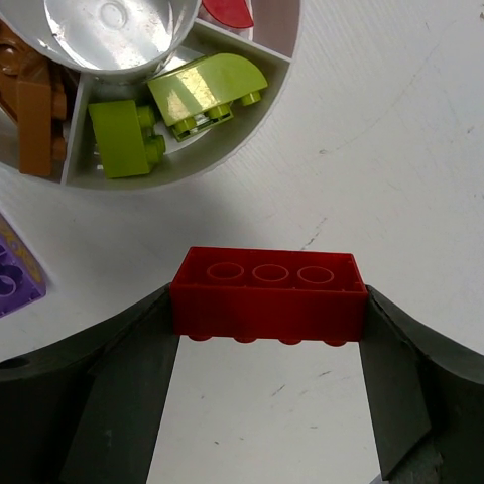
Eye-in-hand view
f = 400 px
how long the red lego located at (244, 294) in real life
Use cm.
approximately 6.4 centimeters
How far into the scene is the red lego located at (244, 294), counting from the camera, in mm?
approximately 127 millimeters
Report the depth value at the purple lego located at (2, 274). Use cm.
approximately 21.9 centimeters
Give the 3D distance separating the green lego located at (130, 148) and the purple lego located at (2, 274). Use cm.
approximately 12.0 centimeters
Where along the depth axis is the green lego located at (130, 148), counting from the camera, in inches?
approximately 6.6 inches
